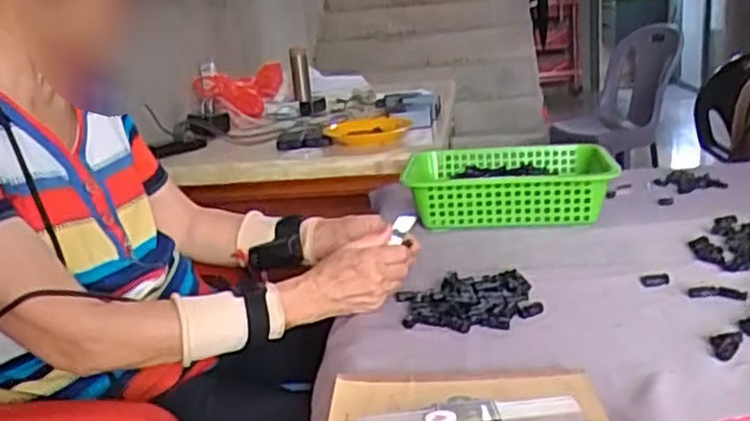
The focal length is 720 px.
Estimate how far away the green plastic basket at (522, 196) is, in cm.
107.0
